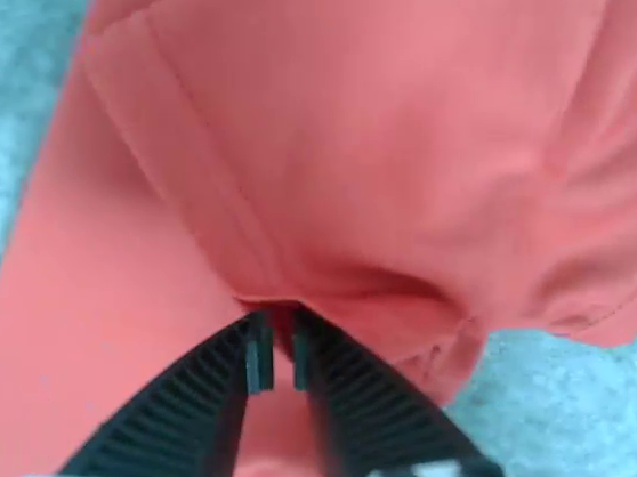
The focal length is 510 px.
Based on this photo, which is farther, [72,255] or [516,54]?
[72,255]

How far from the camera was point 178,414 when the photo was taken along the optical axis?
0.093 m

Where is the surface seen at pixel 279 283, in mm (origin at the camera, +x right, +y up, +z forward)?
(-10, -12, 135)

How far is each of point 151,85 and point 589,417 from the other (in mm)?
183

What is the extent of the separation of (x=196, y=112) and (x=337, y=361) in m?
0.065

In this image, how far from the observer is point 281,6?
10.9cm

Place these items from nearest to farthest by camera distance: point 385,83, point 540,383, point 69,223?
point 385,83 < point 69,223 < point 540,383

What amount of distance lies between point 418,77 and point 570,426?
0.145m

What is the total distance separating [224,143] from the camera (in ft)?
0.405

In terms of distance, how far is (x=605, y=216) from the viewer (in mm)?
137

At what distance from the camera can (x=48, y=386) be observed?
0.551 feet

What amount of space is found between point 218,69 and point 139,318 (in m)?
0.083

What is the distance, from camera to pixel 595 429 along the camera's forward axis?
0.192 m

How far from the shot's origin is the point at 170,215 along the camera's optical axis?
0.144 meters

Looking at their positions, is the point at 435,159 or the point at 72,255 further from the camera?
the point at 72,255

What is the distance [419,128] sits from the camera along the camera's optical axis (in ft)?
0.398

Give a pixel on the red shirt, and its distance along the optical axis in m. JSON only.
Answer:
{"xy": [396, 134], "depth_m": 0.122}

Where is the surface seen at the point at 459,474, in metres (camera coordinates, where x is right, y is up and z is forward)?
(0.020, -0.034, 0.075)
